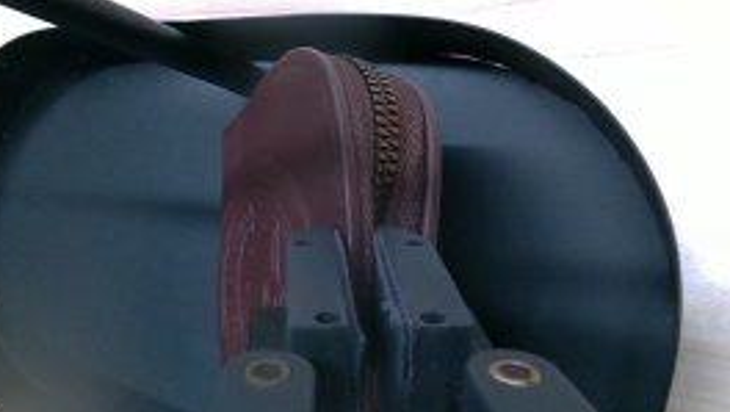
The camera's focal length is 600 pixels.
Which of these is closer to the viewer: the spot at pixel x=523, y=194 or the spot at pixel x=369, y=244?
spot at pixel x=369, y=244
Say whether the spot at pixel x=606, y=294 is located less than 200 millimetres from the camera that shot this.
Yep.
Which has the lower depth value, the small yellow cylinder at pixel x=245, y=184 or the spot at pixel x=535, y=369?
Not found.
